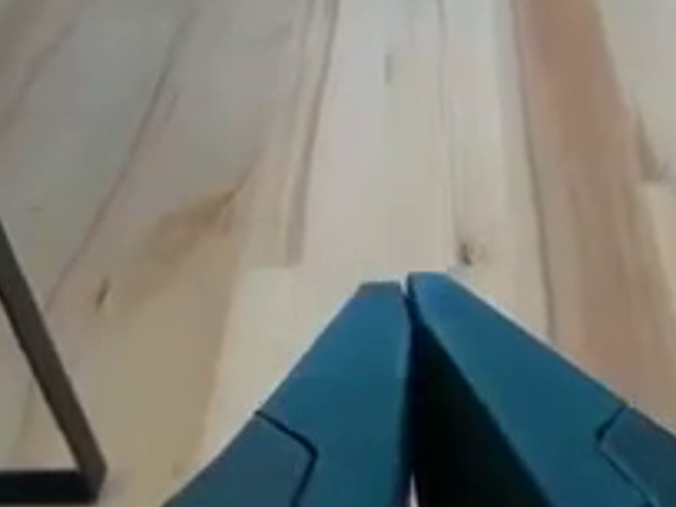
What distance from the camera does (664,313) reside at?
31.0 centimetres

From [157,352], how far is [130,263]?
0.146 ft

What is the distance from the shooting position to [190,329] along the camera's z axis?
0.332 m

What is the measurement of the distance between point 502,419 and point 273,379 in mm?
241

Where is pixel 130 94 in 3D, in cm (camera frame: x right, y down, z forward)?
(-8.7, -6.6, 44.1)

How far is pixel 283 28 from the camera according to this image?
46.3 cm

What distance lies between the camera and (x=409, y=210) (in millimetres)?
360

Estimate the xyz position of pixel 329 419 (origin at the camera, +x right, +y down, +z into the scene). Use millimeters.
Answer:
(-1, 11, 75)

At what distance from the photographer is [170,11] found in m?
0.490

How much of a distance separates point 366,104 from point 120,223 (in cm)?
10.4

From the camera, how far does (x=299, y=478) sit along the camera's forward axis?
0.219 ft

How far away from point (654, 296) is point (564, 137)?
0.270 ft

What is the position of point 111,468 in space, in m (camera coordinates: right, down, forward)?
(-0.062, 0.058, 0.296)

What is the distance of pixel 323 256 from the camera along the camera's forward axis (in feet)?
1.144

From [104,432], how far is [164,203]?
0.100 m

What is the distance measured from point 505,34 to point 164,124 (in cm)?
14.2

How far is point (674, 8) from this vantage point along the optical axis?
0.428m

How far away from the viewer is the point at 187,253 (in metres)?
0.358
